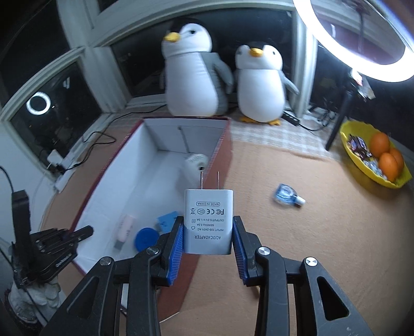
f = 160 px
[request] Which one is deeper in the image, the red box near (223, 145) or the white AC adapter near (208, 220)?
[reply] The red box
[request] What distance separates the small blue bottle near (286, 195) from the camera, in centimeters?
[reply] Roughly 25.4 centimeters
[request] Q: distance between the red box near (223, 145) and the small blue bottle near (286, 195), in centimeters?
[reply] Roughly 14.1 centimeters
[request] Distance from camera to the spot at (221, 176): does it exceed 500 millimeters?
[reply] No
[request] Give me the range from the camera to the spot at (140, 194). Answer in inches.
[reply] Roughly 12.4 inches
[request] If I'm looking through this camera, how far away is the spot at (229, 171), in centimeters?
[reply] Roughly 31.7 centimeters
